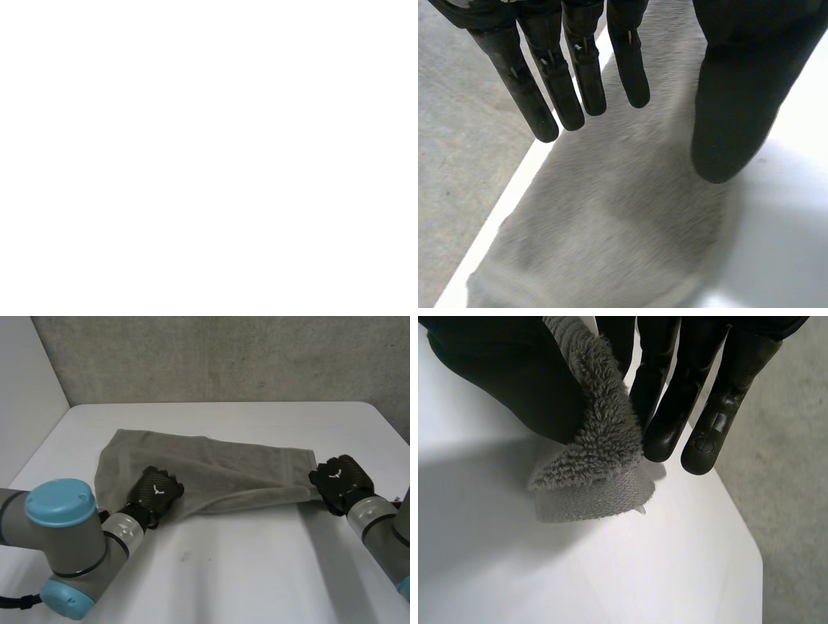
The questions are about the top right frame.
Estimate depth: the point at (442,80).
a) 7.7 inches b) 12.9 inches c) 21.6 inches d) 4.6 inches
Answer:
c
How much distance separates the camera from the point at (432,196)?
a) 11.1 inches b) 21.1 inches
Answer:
b
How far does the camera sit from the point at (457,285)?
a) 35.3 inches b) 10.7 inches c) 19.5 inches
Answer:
c
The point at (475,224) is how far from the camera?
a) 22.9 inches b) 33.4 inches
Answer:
a
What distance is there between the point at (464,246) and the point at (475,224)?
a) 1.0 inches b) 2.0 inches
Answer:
b
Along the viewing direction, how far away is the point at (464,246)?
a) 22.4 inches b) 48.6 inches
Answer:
a
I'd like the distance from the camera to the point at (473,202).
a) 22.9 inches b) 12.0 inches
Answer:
a
